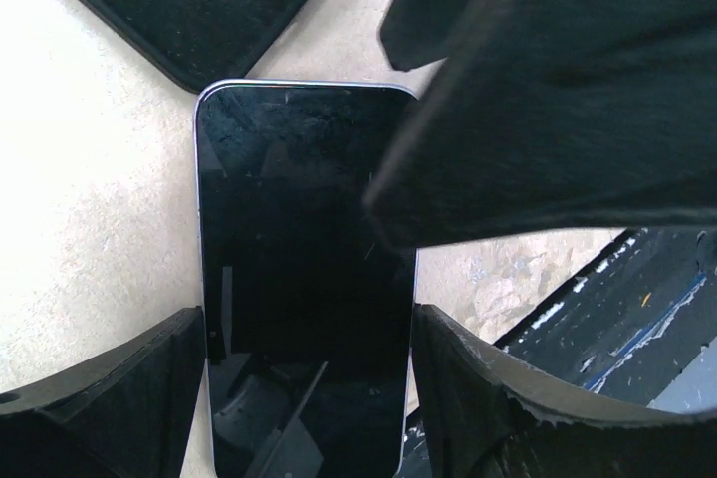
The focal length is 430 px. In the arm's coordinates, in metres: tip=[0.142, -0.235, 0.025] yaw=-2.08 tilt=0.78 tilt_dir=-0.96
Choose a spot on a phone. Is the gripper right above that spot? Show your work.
Phone: at (311, 289)
Spot straight below the gripper: (311, 315)
Gap right in the image ≈ -0.003 m
Gap up in the image ≈ 0.011 m
Image right, in the arm's axes = (cos(yaw), sin(yaw)) = (cos(-2.08), sin(-2.08)) = (-0.487, -0.873)
Image up, in the arm's axes = (-sin(yaw), cos(yaw)) = (0.873, -0.487)
Move = gap right · image right + gap up · image up = -0.003 · (-0.487, -0.873) + 0.011 · (0.873, -0.487) = (0.011, -0.003) m
Goal = tip + move = (0.142, -0.235) + (0.011, -0.003) = (0.153, -0.238) m
Length of the move = √(0.011² + (-0.003)²) = 0.011 m
Lined up (within 0.02 m)? 0.011 < 0.02, so yes
